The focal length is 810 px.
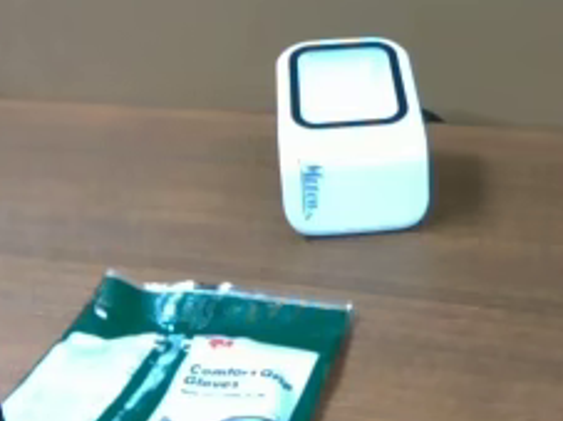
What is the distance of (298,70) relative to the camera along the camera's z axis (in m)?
0.526

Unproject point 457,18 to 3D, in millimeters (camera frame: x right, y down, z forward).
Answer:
(133, -145, 584)

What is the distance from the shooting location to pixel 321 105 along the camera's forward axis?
19.62 inches

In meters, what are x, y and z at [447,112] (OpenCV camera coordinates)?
(0.133, -0.078, 0.628)

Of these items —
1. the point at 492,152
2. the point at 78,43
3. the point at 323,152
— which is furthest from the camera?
the point at 78,43

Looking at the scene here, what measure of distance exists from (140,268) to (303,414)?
0.554 ft

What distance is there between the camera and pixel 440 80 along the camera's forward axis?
61.5cm

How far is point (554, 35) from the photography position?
567mm

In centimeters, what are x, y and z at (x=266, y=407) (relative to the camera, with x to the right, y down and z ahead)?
(-0.5, 8.3, 35.6)

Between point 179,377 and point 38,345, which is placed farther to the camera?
point 38,345

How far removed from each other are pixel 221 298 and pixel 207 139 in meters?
0.226

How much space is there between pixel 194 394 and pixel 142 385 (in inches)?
1.07

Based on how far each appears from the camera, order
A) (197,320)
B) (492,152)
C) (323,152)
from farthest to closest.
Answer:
1. (492,152)
2. (323,152)
3. (197,320)

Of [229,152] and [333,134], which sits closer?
[333,134]

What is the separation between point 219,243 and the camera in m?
0.502

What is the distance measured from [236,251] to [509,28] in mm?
265

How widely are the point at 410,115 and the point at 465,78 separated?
14.5cm

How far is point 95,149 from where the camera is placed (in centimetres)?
64.0

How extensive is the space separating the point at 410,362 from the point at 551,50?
0.301 metres

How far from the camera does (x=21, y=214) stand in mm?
559

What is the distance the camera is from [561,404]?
354 millimetres

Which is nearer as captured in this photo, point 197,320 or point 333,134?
point 197,320

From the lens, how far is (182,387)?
374 millimetres
